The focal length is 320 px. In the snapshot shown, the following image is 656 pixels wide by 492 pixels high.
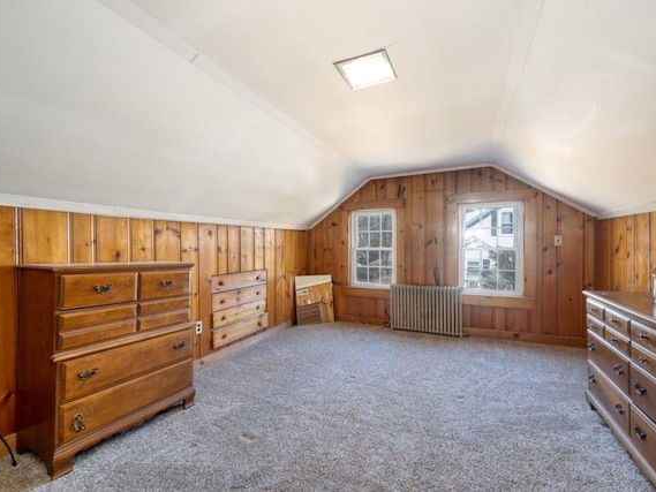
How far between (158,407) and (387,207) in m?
3.56

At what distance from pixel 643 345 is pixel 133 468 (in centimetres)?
281

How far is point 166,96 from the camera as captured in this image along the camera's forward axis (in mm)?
1828

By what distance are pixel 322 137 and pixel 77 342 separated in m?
2.38

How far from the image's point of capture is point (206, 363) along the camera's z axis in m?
3.28

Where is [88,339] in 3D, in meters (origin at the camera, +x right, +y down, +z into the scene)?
(-1.37, 0.53, 1.86)

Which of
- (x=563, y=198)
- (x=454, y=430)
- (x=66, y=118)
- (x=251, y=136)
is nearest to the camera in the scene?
(x=66, y=118)

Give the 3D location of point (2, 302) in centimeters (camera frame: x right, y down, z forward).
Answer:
(-192, 33, 194)

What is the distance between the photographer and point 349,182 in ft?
14.7

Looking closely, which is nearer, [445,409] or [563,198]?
[445,409]

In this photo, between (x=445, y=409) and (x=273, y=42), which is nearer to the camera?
(x=273, y=42)

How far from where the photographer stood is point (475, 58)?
1.75 meters

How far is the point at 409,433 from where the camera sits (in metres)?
2.05

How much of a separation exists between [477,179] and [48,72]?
4.13 m

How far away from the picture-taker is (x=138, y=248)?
2.71 meters

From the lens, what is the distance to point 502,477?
166 cm

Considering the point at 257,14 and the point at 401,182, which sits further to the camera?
the point at 401,182

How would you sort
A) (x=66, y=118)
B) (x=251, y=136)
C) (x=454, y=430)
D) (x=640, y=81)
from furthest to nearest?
(x=251, y=136), (x=454, y=430), (x=66, y=118), (x=640, y=81)

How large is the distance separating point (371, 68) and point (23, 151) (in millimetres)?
1967

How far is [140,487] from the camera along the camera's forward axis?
164cm

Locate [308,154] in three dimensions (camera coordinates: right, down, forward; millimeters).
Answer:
(-194, -922, 3251)

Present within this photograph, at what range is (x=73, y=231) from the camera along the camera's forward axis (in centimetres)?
229

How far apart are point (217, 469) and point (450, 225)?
3669 mm
